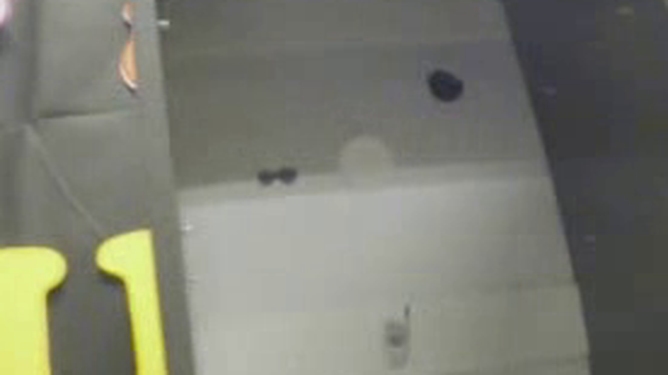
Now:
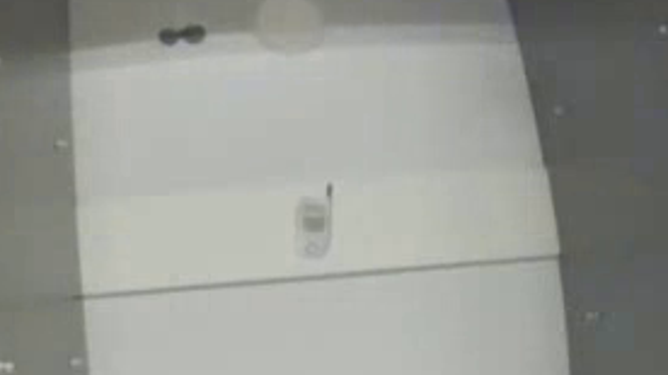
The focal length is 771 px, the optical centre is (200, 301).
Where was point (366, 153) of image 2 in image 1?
[435, 277]
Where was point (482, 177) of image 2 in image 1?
[527, 293]
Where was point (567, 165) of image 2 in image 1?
[597, 283]
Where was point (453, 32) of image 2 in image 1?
[500, 170]
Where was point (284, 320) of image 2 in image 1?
out of view
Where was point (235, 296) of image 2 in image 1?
out of view
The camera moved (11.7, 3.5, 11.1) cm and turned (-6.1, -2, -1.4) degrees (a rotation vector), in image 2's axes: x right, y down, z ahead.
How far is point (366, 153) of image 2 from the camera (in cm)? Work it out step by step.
Same point in image 1: (435, 277)
Lens distortion: too large to triangulate
Estimated depth ≈ 57.3 cm
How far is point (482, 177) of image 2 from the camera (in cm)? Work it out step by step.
Same point in image 1: (527, 293)
Lens distortion: too large to triangulate
Estimated depth ≈ 56.3 cm
